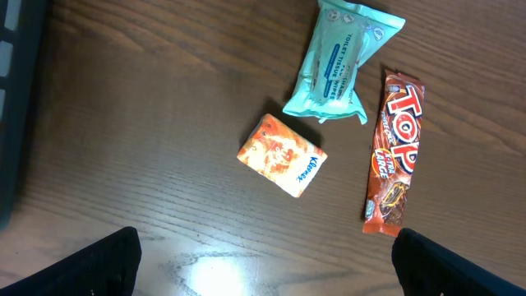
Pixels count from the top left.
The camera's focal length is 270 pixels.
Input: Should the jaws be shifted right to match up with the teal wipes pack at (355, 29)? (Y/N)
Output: Y.
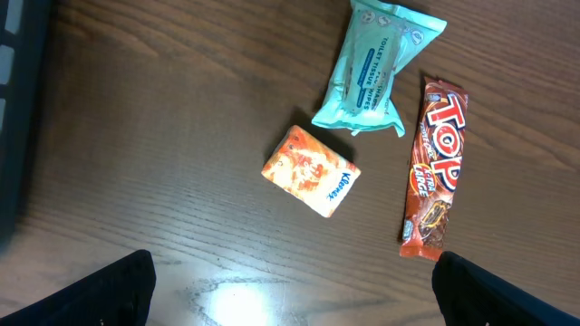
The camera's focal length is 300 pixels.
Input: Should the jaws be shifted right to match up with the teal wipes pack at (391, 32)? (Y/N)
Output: Y.
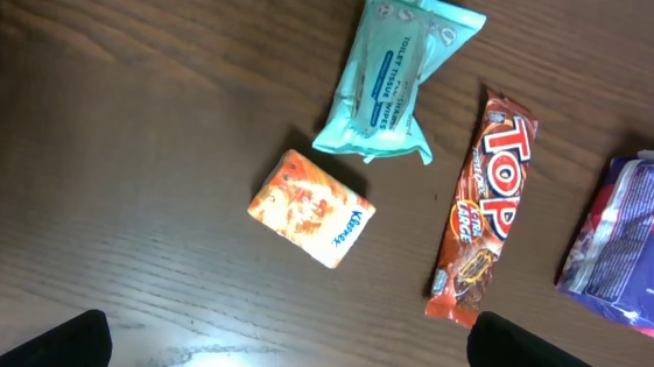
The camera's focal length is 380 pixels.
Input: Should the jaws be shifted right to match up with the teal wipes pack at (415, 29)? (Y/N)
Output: Y.
